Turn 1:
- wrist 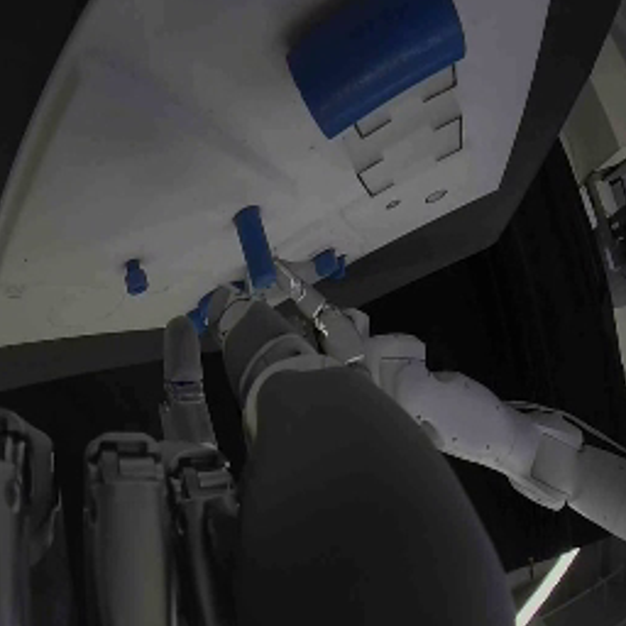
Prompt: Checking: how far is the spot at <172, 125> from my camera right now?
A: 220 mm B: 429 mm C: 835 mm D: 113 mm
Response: D: 113 mm

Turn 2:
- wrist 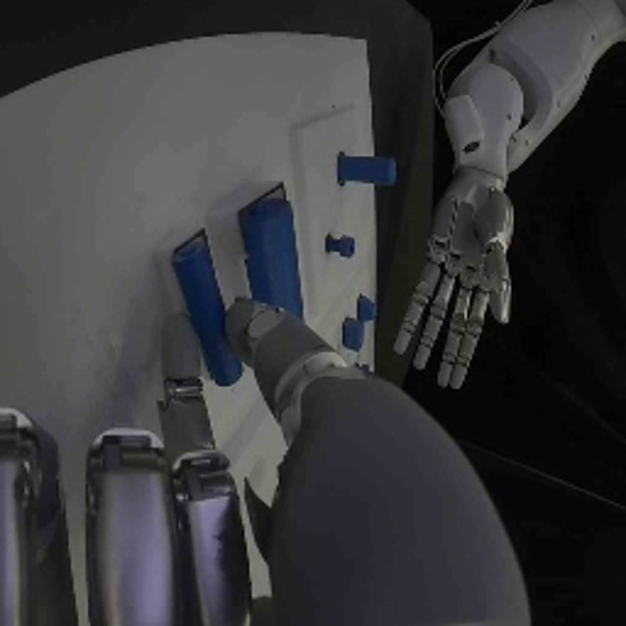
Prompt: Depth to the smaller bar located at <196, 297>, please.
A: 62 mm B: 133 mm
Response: B: 133 mm

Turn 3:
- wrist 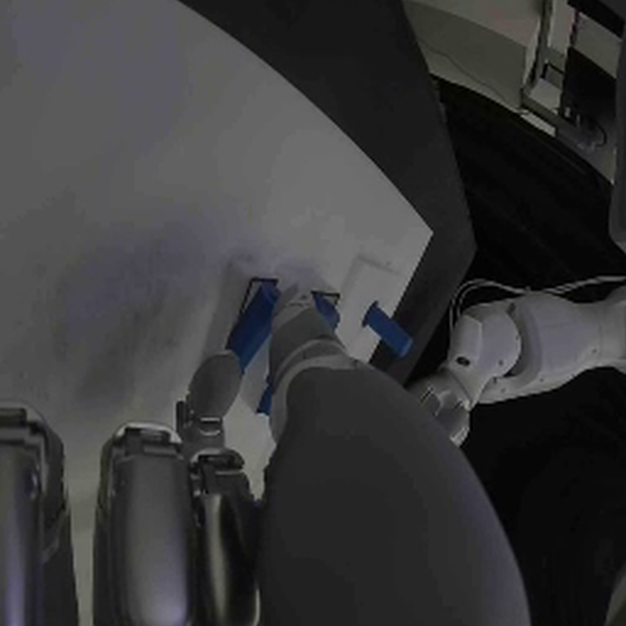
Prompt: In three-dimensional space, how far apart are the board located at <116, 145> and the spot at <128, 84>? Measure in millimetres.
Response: 16 mm

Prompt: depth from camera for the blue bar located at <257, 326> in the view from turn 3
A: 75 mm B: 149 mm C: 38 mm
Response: B: 149 mm

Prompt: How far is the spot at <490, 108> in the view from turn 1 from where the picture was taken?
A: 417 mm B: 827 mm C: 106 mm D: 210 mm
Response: D: 210 mm

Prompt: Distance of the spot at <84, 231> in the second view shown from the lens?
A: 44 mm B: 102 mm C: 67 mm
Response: B: 102 mm

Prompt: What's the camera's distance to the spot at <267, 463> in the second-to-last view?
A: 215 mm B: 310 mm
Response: A: 215 mm

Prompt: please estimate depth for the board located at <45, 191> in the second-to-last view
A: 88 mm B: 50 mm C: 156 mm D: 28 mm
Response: A: 88 mm

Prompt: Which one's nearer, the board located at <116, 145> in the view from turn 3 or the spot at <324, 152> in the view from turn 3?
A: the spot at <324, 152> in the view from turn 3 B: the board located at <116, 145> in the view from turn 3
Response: B: the board located at <116, 145> in the view from turn 3

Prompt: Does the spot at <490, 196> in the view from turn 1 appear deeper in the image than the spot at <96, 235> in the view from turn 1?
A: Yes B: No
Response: A: Yes

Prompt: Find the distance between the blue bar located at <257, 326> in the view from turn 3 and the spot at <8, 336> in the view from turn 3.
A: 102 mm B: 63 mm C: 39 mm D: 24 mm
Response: A: 102 mm

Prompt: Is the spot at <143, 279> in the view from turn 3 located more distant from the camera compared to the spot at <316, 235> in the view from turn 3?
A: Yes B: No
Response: B: No

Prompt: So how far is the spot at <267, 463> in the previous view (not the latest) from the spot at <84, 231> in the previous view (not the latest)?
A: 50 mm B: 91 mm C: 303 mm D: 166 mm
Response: D: 166 mm

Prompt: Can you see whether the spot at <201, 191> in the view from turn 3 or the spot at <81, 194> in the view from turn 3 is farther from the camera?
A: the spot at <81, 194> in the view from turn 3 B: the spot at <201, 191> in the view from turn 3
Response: B: the spot at <201, 191> in the view from turn 3

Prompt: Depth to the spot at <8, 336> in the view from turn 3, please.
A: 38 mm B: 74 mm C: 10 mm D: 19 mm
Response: B: 74 mm

